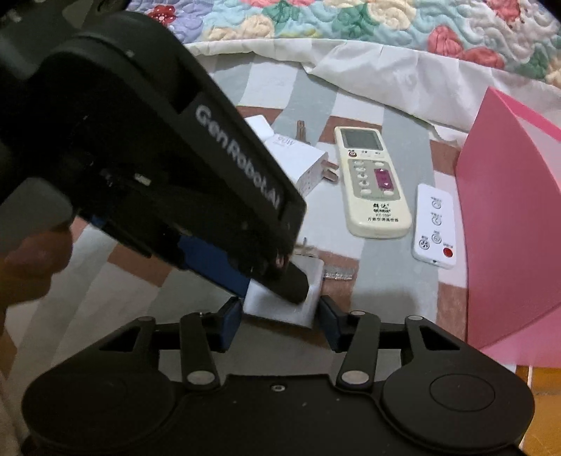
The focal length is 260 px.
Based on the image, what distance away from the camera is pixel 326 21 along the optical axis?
0.248 meters

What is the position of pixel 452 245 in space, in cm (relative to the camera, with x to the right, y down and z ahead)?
(14.1, 0.1, 17.6)

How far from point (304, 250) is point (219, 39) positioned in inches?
12.94

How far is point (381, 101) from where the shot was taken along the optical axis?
293mm

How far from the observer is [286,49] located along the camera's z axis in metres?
0.292

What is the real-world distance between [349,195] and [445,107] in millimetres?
208

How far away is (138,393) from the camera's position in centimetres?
4.7

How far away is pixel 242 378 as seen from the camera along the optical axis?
5.8 centimetres

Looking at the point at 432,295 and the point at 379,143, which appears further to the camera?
the point at 379,143

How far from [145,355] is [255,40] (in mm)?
387

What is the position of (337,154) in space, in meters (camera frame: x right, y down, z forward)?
(0.060, -0.088, 0.242)

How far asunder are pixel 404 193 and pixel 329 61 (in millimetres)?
213

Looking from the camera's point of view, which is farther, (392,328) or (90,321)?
(90,321)

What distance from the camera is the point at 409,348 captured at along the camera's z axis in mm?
70

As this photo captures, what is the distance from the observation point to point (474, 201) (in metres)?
0.175

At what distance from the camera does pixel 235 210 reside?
0.194 feet

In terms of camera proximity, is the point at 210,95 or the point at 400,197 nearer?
the point at 210,95
